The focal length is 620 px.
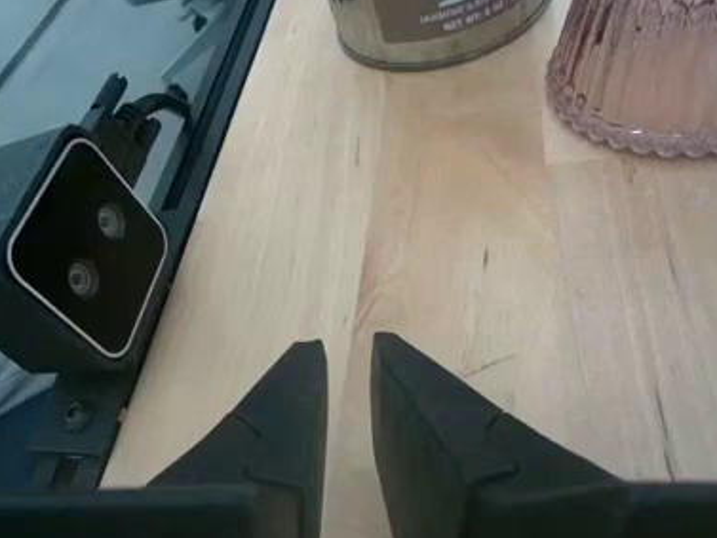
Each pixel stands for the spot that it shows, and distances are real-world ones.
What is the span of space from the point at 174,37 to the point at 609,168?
2.009 m

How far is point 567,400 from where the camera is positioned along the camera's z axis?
13.1 cm

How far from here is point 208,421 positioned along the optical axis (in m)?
0.148

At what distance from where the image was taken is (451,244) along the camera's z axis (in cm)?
16.2

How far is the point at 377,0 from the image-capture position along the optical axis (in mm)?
195

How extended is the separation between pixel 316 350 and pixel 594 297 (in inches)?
2.97

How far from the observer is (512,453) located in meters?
0.068

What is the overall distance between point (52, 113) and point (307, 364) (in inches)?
81.68

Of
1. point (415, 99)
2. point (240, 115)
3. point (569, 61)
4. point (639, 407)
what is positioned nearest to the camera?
point (639, 407)

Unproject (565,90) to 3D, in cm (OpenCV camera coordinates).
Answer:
(5.6, -4.9, 17.5)

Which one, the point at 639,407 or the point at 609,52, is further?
the point at 609,52

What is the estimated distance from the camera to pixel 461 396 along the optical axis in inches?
3.21

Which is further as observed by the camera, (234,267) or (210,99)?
(210,99)

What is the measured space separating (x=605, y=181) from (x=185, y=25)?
203.8 centimetres

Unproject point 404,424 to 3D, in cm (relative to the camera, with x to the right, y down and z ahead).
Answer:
(0.6, 2.1, 8.5)

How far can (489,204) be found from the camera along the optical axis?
0.548ft

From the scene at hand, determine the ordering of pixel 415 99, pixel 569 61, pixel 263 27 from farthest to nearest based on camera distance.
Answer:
pixel 263 27 > pixel 415 99 > pixel 569 61

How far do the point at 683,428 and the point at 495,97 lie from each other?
4.31 inches

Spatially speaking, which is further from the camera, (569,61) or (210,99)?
(210,99)

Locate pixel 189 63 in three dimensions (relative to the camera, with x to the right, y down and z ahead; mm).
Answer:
(-491, -595, 1729)

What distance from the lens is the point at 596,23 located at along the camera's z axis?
6.13 inches

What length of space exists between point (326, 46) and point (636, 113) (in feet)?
0.396

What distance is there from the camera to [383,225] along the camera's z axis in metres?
0.172
